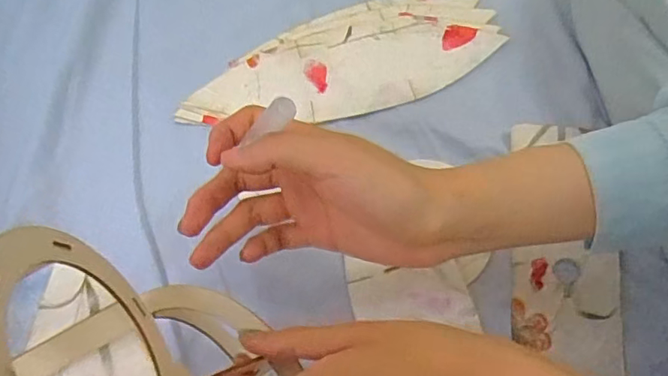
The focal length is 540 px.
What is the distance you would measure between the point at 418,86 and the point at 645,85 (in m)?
0.173

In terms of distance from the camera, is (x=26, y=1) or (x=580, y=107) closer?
(x=580, y=107)

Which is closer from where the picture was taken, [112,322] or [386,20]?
[112,322]

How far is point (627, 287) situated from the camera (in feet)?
1.266

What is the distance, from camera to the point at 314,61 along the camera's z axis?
46.2 centimetres

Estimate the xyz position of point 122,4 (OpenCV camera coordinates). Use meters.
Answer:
(-0.190, -0.166, 0.499)

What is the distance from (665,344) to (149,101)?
44.8cm

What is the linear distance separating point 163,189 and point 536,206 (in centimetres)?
29.5

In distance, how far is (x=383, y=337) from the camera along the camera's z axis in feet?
0.888

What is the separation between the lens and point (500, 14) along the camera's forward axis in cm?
47.3

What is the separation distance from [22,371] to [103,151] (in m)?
0.227

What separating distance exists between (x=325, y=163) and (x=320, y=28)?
243 mm

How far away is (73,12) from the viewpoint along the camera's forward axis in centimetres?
50.0

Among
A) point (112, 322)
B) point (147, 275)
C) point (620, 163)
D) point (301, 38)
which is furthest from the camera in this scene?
point (301, 38)

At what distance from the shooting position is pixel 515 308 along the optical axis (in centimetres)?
38.2

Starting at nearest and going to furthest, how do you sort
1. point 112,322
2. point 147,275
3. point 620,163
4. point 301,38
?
point 112,322 → point 620,163 → point 147,275 → point 301,38

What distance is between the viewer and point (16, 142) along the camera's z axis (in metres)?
0.474

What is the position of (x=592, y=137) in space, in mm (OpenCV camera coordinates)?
(147, -29, 297)

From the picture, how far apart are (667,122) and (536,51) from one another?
0.191m

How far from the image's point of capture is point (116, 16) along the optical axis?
494 mm

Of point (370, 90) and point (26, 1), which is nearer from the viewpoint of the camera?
point (370, 90)

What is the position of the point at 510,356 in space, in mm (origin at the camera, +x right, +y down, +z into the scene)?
(89, 85, 265)

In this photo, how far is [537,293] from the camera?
385 millimetres
